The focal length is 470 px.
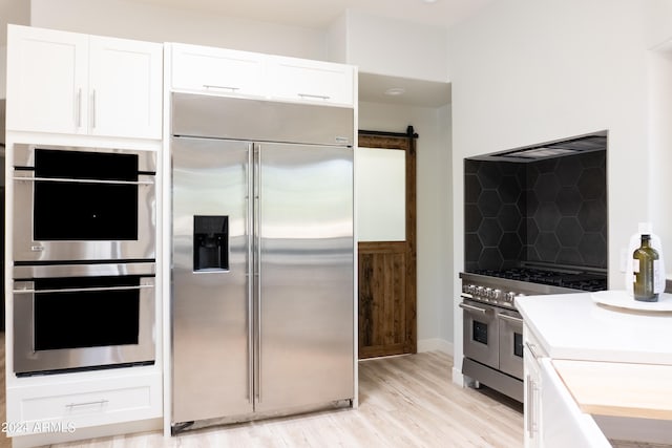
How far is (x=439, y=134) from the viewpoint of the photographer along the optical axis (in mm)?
4715

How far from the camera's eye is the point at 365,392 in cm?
350

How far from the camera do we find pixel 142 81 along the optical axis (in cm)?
275

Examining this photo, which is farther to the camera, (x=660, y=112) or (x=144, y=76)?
(x=144, y=76)

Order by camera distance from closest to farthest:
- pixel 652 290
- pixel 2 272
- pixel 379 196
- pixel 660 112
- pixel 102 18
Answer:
1. pixel 652 290
2. pixel 660 112
3. pixel 102 18
4. pixel 379 196
5. pixel 2 272

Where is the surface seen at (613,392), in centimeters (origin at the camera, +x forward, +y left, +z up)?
(105, -63, -38)

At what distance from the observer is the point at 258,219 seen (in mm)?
2928

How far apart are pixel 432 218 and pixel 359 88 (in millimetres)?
1555

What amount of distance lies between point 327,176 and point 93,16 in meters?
1.96

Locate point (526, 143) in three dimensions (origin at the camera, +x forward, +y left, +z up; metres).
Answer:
(3.01, -1.23, 0.52)

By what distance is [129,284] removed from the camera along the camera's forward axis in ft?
8.93

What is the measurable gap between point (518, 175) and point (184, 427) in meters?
3.12

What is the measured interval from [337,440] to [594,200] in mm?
2359

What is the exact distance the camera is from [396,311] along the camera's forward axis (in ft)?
14.9

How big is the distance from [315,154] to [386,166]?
1.55 metres

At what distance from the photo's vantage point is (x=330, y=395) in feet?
10.3

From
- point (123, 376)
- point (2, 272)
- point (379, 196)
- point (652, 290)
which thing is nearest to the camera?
point (652, 290)

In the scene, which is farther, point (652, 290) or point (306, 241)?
point (306, 241)

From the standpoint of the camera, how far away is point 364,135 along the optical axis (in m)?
4.37

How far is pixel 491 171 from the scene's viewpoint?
3.73 meters

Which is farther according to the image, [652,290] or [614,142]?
[614,142]

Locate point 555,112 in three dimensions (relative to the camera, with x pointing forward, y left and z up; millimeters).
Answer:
(2783, -1314, 665)

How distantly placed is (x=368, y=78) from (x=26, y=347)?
286 centimetres
